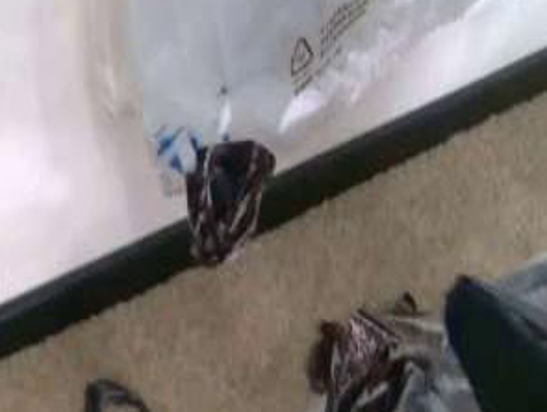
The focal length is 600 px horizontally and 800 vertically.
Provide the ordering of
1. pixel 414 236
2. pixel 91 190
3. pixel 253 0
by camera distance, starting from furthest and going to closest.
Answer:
pixel 414 236
pixel 91 190
pixel 253 0

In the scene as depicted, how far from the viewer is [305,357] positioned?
0.548 m

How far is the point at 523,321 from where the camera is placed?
0.113 m

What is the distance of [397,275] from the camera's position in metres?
0.609

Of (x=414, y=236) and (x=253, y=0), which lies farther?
(x=414, y=236)

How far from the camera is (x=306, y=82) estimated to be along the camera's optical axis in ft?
1.280

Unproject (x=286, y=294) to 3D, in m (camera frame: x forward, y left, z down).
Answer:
(0.580, -0.011, 0.063)

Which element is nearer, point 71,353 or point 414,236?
point 71,353

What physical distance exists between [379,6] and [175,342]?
27.0 cm

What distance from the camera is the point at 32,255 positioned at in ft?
1.529

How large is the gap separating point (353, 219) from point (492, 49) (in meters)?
0.188

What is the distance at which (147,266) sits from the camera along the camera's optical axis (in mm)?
539

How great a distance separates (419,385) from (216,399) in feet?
0.997

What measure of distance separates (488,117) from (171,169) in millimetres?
488

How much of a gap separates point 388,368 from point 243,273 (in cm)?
35.2

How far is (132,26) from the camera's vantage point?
0.304m

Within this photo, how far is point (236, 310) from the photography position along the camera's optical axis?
56.3 cm

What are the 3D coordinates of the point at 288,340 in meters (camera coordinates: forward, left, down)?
(0.555, -0.012, 0.093)

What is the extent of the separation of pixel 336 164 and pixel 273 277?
4.17 inches

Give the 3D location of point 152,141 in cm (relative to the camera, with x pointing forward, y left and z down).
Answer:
(32.5, 6.6, -2.6)

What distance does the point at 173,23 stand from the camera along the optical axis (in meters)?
0.318

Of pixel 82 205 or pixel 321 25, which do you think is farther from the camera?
pixel 82 205

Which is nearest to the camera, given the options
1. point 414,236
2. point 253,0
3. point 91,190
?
point 253,0
